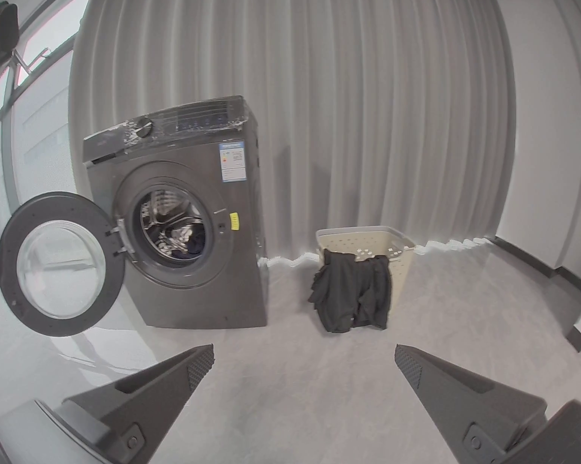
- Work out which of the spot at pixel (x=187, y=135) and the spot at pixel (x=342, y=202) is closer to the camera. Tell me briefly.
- Pretty sure it's the spot at pixel (x=187, y=135).
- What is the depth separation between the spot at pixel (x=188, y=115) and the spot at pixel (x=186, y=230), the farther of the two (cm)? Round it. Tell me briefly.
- Depth difference is 44 cm.
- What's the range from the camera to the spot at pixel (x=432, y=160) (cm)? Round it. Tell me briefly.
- Roughly 112 cm from the viewpoint.
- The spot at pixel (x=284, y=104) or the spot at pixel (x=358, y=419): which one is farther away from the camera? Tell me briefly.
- The spot at pixel (x=284, y=104) is further.
